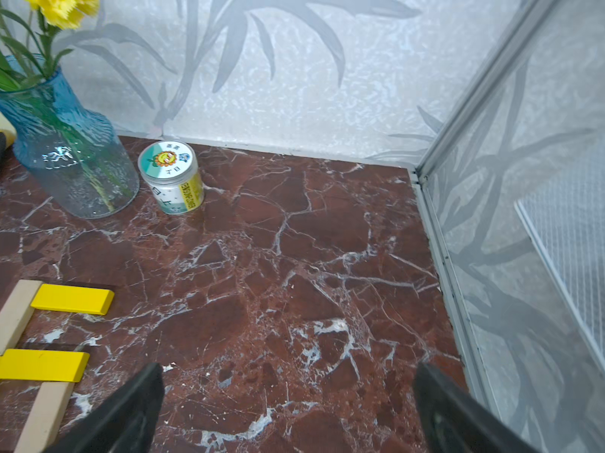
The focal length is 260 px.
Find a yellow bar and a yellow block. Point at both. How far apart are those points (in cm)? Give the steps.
Yellow bar: pixel (24, 364), depth: about 30.5 cm
Yellow block: pixel (59, 298), depth: about 34.5 cm
Difference across the image: about 6.4 cm
Depth difference = 34.5 - 30.5 = 4.0 cm
Total distance = sqrt(difference across the image^2 + depth difference^2) = sqrt(6.4^2 + 4.0^2) = 7.5 cm
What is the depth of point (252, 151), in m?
0.544
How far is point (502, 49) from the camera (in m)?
0.408
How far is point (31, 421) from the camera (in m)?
0.280
